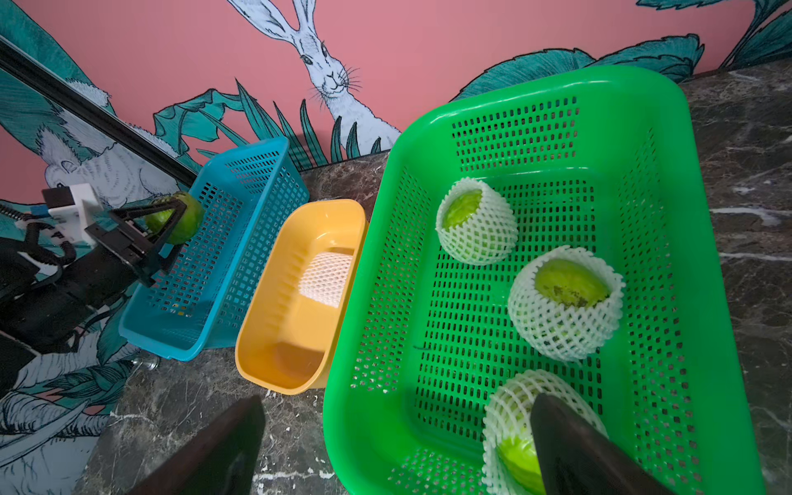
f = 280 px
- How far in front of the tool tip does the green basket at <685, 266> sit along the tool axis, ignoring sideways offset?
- It's 9.3 centimetres.
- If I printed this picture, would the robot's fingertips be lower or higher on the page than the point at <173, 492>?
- In the picture, the robot's fingertips appear higher than the point at <173, 492>.
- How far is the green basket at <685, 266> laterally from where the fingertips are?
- Close to 18.4 centimetres right.
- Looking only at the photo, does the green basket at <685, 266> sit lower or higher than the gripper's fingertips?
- The green basket at <685, 266> is higher in the photo.
